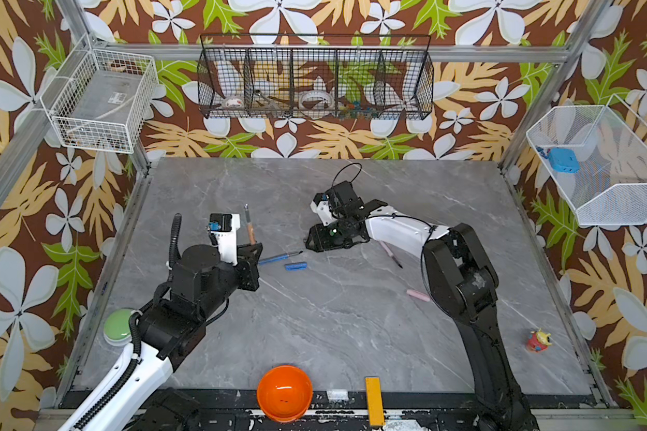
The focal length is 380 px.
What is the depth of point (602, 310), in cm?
85.4
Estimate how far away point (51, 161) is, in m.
0.826
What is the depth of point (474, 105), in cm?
109.3
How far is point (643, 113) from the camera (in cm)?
75.2
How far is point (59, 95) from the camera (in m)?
0.792
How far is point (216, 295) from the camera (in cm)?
61.6
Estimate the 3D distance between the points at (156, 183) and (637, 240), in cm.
122.7
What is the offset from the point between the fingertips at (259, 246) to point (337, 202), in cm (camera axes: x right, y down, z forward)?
16.6, -8.9, 10.5
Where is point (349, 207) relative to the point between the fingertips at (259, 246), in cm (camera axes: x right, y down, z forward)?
19.1, -7.7, 8.4
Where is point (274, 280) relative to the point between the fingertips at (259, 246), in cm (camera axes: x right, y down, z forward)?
1.4, 11.1, 20.6
